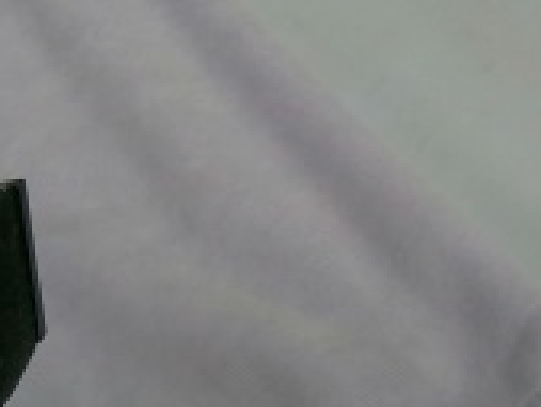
Operator: What's the distance from my viewpoint to point column 184, row 241? Roughly is fine.
Robot: approximately 214 millimeters
Operator: What's the depth of the towel seen at column 142, row 193 in this frame? Roughly is fine.
Robot: approximately 225 millimeters
